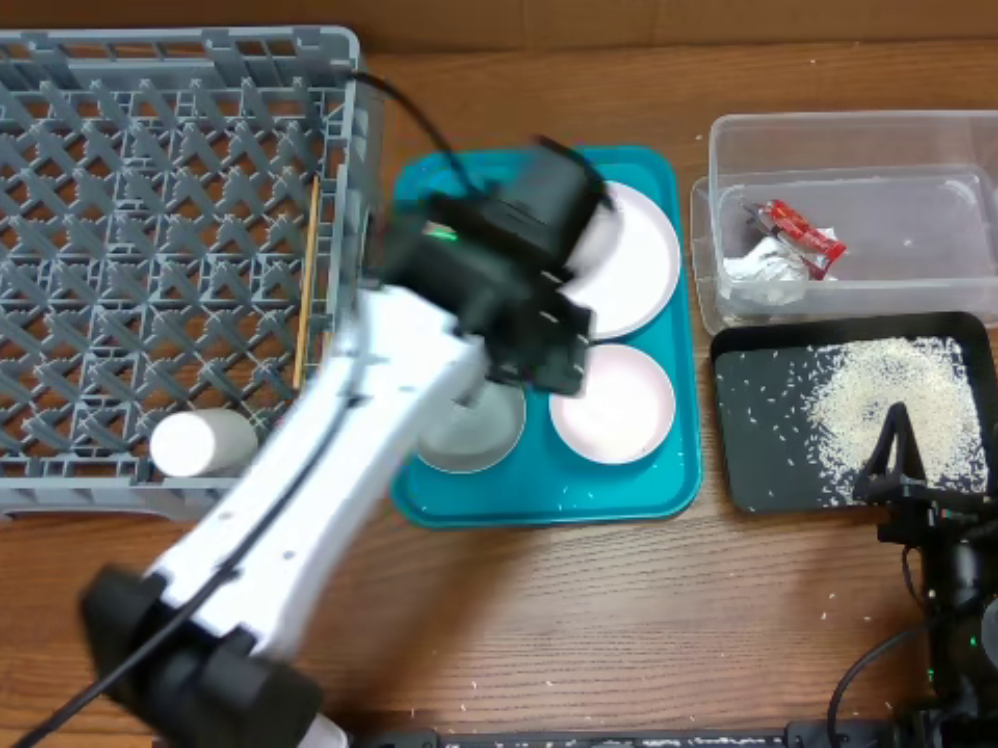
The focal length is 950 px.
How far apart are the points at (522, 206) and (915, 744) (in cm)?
45.9
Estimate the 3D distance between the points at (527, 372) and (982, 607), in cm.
32.6
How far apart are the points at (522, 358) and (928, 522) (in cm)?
30.8
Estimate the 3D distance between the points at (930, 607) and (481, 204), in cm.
43.4
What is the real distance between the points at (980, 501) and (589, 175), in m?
0.378
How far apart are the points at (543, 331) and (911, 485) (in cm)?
28.4
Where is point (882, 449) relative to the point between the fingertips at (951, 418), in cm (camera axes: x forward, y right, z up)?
-1.4, -5.9, -2.3
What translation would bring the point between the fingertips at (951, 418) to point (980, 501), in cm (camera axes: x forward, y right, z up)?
-6.1, -0.5, -5.7
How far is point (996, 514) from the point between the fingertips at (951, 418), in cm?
8.4
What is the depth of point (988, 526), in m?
0.679
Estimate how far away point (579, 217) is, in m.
0.553
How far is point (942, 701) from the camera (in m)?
0.703
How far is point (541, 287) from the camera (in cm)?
50.1
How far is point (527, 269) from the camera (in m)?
0.471
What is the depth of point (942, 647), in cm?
66.1
